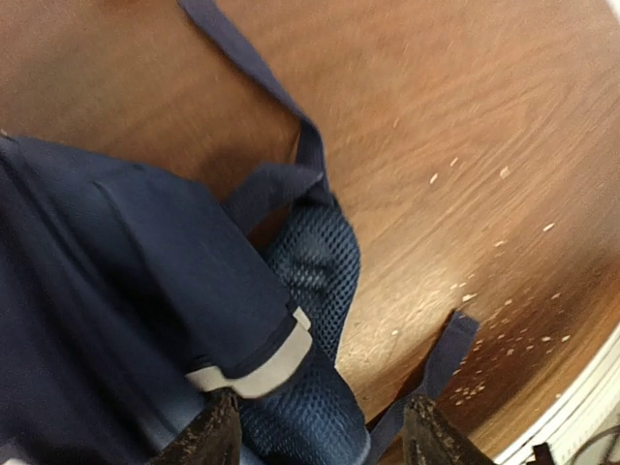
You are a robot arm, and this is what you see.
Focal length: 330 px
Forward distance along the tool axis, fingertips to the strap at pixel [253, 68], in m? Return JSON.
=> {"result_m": 0.157}
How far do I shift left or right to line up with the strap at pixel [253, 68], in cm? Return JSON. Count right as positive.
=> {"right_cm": -4.5}
